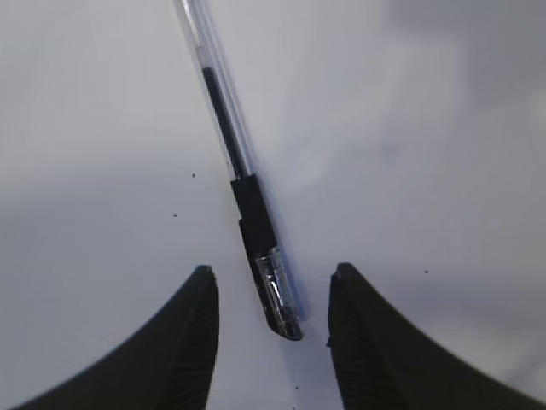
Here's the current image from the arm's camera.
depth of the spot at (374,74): 157 millimeters
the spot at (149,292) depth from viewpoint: 178 millimeters
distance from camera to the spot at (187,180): 170 millimeters
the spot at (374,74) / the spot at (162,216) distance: 101 millimeters
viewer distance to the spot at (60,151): 173 millimeters
